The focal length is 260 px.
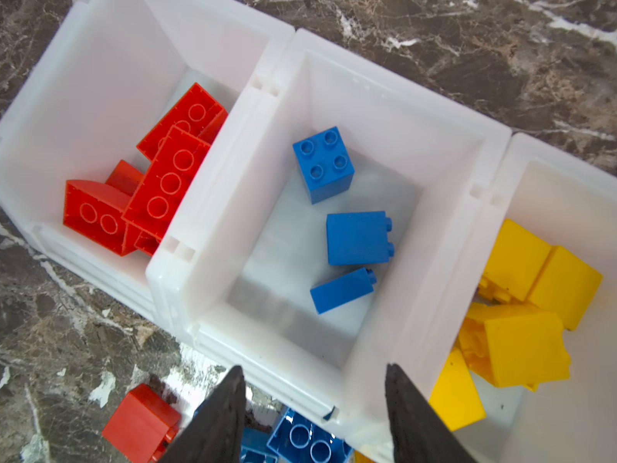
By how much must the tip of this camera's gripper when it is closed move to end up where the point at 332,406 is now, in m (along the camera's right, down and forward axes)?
(0.013, 0.043, 0.054)

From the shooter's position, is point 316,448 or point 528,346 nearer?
point 528,346

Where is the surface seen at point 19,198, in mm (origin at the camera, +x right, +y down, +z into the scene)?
(-169, -18, 156)

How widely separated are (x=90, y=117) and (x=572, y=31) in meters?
0.37

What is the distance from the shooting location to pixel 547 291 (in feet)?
0.51

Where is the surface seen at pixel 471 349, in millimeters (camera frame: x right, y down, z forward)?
(97, 66, 153)

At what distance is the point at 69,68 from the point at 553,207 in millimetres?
276

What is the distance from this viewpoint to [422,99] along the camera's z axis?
12.9 centimetres

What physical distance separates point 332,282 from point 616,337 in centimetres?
16.3

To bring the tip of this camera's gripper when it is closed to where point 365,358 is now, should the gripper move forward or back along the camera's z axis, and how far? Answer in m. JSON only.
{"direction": "forward", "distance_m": 0.058}

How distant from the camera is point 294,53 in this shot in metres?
0.14

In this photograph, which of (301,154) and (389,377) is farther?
(301,154)

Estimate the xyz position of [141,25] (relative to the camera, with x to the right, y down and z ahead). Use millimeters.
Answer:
(-110, -127, 174)

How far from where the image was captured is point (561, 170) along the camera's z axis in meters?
0.12

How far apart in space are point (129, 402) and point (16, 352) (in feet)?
0.36

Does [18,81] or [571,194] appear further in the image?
[18,81]

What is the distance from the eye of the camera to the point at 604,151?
7.81 inches

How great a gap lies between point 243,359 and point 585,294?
21.0cm

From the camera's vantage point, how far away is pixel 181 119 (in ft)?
0.66

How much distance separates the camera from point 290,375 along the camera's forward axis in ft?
0.50

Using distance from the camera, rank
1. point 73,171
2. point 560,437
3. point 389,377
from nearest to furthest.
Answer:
point 389,377 → point 560,437 → point 73,171

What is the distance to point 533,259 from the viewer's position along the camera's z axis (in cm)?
15.9

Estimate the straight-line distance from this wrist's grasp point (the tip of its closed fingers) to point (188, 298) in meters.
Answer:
0.08

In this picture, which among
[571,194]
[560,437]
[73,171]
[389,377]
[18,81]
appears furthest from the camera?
[18,81]

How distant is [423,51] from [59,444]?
407 mm

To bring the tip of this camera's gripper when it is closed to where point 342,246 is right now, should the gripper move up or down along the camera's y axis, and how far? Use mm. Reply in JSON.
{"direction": "up", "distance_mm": 41}

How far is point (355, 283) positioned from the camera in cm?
16.8
